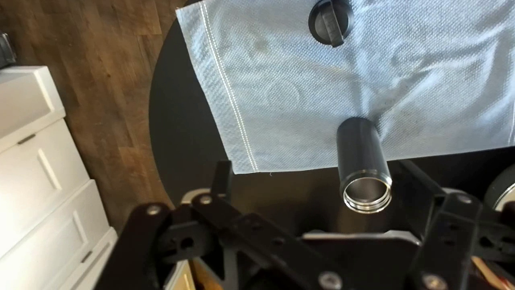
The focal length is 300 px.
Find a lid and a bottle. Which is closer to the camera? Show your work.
Lid: at (336, 24), depth ≈ 47.1 cm
Bottle: at (357, 146), depth ≈ 53.7 cm
Depths: 47.1 < 53.7
Answer: lid
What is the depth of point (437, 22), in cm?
51.3
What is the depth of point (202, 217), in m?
0.107
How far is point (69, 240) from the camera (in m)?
1.829
